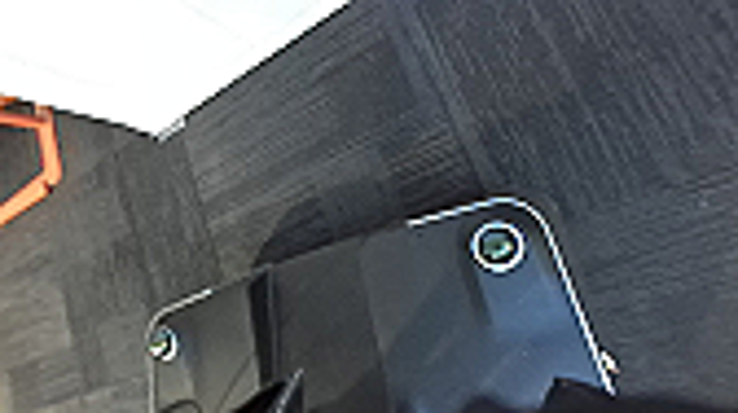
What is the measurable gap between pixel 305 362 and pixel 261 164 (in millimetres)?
504

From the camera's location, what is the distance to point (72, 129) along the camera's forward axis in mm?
1193

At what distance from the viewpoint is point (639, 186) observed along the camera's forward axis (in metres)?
0.609

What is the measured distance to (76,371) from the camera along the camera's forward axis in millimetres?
1132

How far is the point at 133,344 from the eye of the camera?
1.039 meters

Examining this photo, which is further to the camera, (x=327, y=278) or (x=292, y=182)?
(x=292, y=182)

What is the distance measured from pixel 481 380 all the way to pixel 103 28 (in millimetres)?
862

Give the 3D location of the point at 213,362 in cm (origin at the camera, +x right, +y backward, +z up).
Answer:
(-22.2, -58.3, -23.3)

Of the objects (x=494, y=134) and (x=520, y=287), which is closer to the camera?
(x=520, y=287)

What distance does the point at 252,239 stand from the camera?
2.953 feet

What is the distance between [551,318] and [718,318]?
1.210 ft

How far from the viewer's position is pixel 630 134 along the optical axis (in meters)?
0.616

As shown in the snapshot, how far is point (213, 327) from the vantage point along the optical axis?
1.951 ft

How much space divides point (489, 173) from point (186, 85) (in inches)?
28.97

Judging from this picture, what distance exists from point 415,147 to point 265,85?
1.323 ft

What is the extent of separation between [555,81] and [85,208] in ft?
4.199

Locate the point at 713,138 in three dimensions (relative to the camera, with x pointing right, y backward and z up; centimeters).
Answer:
(53.6, -57.3, 10.8)

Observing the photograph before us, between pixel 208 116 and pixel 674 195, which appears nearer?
pixel 674 195

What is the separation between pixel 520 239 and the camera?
1.351 feet

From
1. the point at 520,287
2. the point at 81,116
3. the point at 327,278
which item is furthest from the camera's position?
the point at 81,116

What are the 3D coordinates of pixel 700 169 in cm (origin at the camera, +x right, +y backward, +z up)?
(52.0, -57.8, 6.2)

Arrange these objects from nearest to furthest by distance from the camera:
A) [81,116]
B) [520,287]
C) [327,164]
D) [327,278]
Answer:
[520,287]
[327,278]
[327,164]
[81,116]

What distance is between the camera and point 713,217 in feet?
1.866
